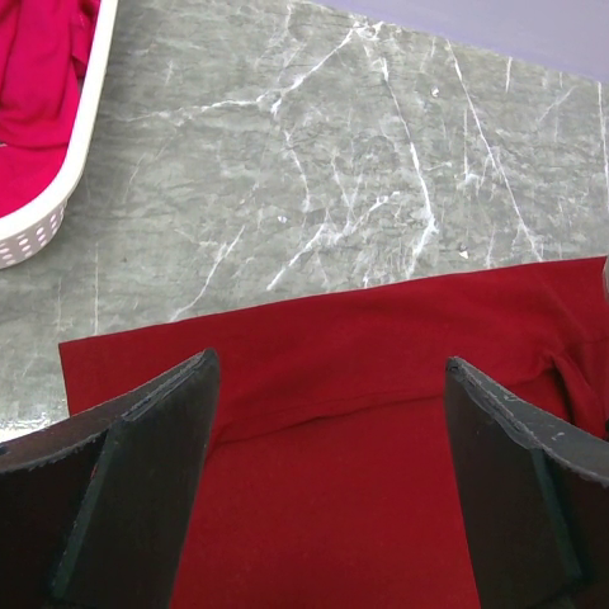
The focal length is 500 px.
forward gap from the gripper tips along the tool axis to the red cloth seen at [327, 506] (centimeters): 3.2
fingertip-to-red cloth seen at [327, 506] lateral offset (centimeters; use signs: + is right): -1.0
